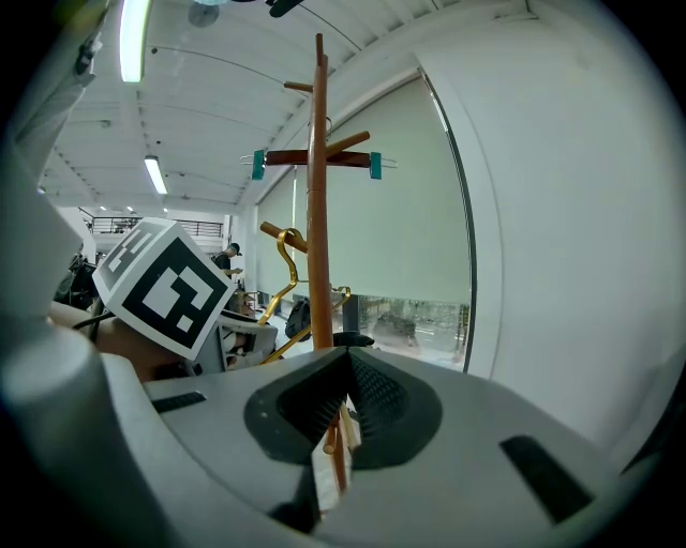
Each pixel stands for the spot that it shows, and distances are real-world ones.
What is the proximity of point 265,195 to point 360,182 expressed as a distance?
2383 mm

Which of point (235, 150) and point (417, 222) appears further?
point (235, 150)

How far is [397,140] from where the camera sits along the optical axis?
90.4 cm

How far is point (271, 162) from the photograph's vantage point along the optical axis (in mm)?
260

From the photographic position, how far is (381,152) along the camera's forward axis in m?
0.999

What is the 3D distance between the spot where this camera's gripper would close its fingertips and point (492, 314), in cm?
64.0

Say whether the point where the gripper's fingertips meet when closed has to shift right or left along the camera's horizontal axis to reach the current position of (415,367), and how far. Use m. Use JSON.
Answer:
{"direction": "right", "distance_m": 0.044}

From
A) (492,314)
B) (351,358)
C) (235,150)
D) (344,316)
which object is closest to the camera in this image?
(351,358)

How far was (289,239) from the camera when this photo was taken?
237 millimetres

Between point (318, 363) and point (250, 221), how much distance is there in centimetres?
375.1

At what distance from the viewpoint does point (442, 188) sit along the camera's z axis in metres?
0.745

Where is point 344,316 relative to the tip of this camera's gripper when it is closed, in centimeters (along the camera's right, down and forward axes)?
(-1.1, 35.2, 124.4)

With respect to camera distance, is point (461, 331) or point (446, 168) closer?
point (446, 168)

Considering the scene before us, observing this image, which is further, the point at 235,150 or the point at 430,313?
the point at 235,150

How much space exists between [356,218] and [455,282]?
78.3 centimetres

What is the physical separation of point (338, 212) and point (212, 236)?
5.189m

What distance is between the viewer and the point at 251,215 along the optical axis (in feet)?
10.028

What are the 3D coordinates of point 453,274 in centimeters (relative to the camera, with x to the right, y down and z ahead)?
(54.3, 2.7, 73.1)

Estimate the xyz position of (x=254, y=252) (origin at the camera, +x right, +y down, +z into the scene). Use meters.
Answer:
(-1.927, -0.359, 3.100)

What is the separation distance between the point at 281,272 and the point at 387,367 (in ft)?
7.405

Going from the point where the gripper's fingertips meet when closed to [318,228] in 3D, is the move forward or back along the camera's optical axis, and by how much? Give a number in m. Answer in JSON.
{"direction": "forward", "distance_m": 0.126}

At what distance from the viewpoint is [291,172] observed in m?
1.978

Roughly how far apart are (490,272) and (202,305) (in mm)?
714

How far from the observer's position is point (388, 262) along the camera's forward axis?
0.992m

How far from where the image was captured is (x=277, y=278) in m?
2.251

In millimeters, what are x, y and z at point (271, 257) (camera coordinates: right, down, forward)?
(-1176, -185, 2393)

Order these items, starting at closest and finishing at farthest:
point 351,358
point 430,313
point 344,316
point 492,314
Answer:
point 351,358, point 492,314, point 430,313, point 344,316
